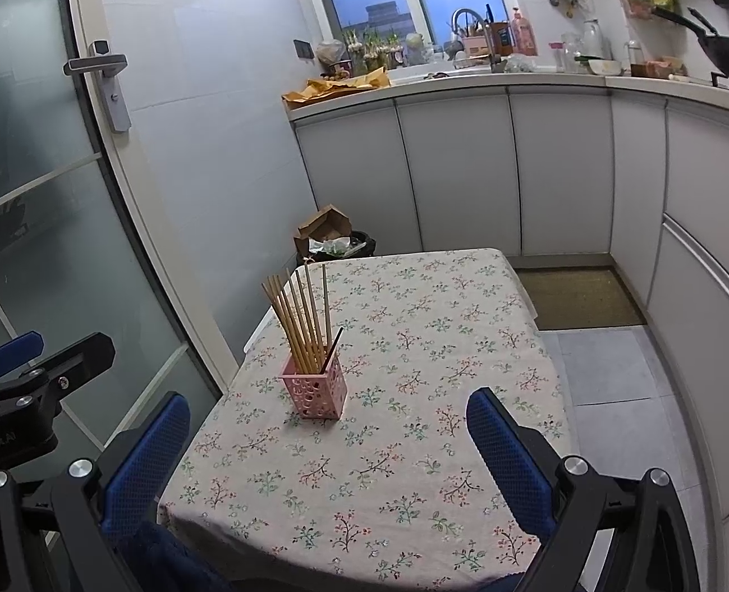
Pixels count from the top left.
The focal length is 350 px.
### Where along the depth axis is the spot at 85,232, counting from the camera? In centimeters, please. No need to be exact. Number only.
37

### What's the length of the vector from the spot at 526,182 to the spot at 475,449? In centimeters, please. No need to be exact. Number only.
102

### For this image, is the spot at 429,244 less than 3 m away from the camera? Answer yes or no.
Yes.

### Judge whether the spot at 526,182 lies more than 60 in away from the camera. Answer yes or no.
No.

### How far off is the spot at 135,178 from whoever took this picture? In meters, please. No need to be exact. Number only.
0.44

